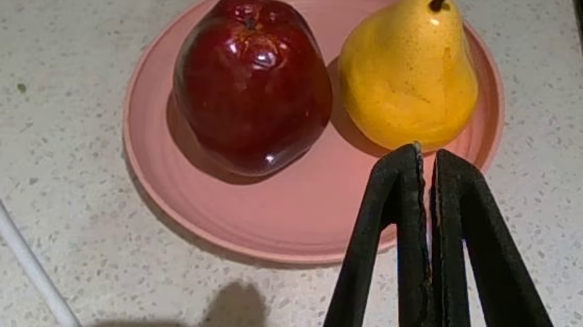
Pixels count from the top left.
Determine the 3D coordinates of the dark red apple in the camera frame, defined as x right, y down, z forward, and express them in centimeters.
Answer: (-4.1, -5.5, 27.8)
